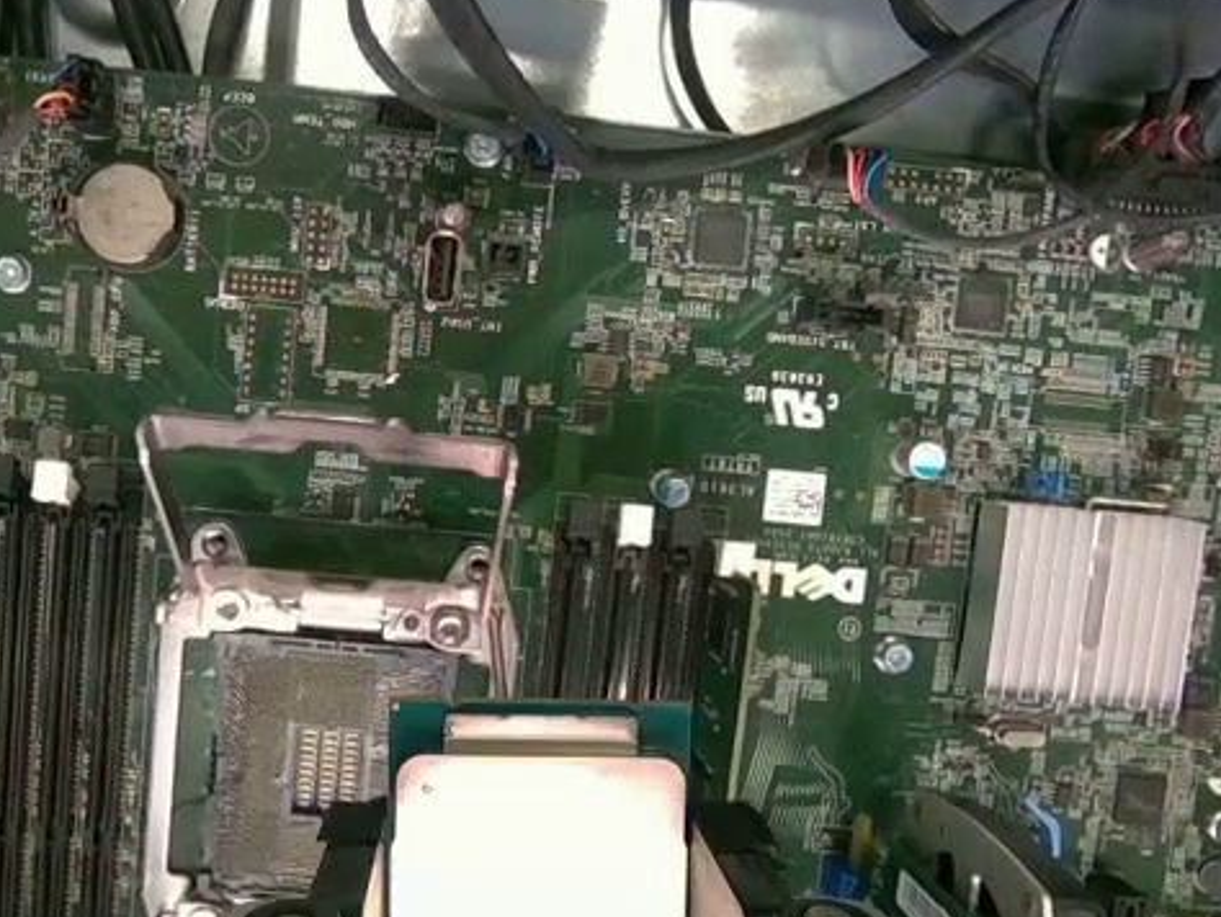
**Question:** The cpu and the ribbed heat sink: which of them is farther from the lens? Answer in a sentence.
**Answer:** The ribbed heat sink is deeper.

